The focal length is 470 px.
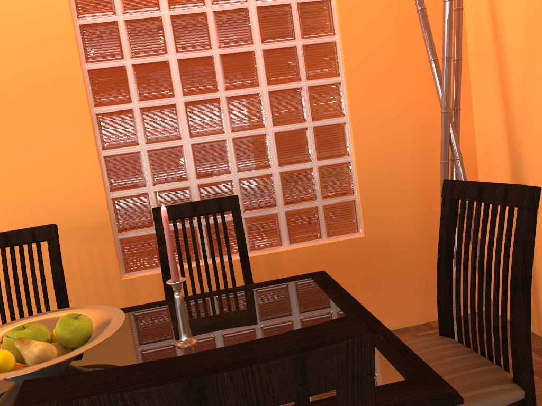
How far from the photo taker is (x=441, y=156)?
1874 mm

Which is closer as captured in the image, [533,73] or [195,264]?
[533,73]

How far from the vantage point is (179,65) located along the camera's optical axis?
6.38 feet

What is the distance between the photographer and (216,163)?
2014 millimetres

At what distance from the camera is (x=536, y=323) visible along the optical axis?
6.43 feet

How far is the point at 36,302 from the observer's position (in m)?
1.44

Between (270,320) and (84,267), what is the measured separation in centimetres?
122

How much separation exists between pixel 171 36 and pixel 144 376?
1.80 meters

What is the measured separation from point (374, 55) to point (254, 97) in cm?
56

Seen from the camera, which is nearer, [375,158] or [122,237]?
[122,237]

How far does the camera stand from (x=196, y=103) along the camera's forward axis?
1.98 metres

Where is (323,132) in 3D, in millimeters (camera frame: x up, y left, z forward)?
(310, -233, 2075)

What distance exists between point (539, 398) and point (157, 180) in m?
1.61

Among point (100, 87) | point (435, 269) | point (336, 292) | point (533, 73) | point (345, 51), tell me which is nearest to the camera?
point (336, 292)

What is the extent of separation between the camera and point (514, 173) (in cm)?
195

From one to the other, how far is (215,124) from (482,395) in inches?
56.9

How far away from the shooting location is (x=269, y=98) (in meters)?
2.02

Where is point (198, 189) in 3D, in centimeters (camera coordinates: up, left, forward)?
(6, 31, 201)

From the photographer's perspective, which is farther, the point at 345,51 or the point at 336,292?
the point at 345,51

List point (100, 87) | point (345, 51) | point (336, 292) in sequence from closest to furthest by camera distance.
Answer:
point (336, 292) < point (100, 87) < point (345, 51)

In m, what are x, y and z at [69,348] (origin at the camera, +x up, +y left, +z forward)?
(-0.28, 0.39, 0.91)

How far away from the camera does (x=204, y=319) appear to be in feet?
3.54

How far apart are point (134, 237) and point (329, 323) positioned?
1.71m
